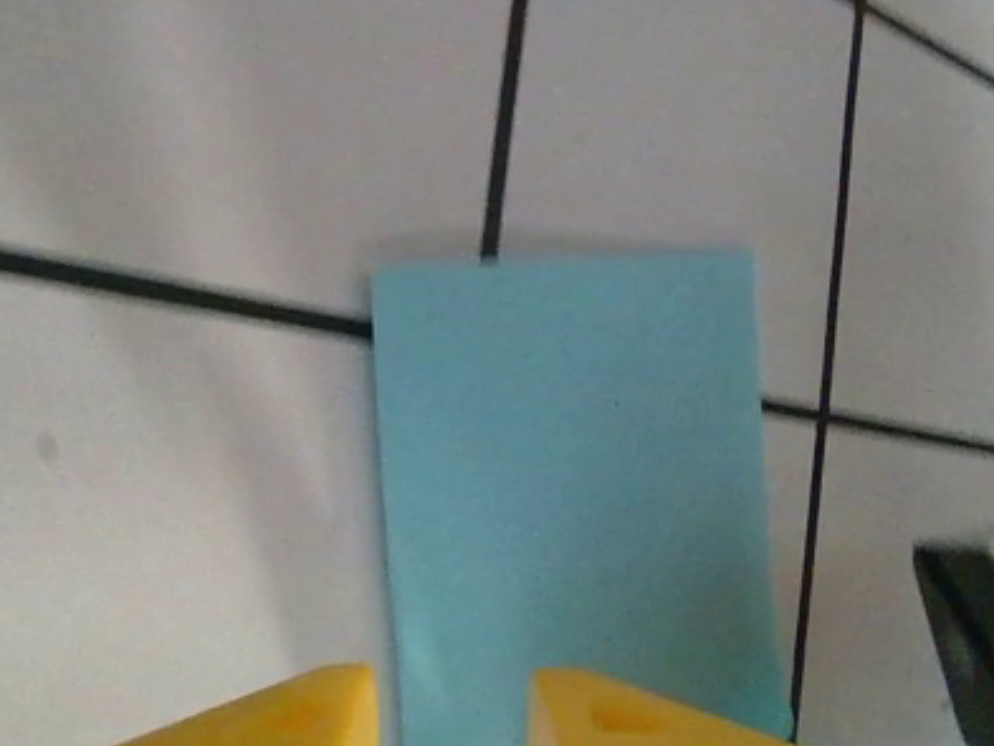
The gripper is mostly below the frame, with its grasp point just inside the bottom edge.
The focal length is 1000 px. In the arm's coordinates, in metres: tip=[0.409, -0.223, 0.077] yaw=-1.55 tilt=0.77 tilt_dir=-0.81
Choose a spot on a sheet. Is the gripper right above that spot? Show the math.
Sheet: at (567, 496)
Spot straight below the gripper: (186, 592)
Error right in the picture ~ 0.073 m
Error up in the picture ~ 0.009 m
Picture right, in the arm's axes = (cos(yaw), sin(yaw)) = (cos(-1.55), sin(-1.55)) = (0.021, -1.000)
Picture up, in the arm's axes = (-sin(yaw), cos(yaw)) = (1.000, 0.021)
Move = error right * picture right + error up * picture up = 0.073 * (0.021, -1.000) + 0.009 * (1.000, 0.021) = (0.011, -0.073) m
Goal = tip + move = (0.409, -0.223) + (0.011, -0.073) = (0.420, -0.296) m
Distance to move = sqrt(0.011**2 + (-0.073)**2) = 0.074 m
Lined up (within 0.02 m)? 0.074 >= 0.02, so no
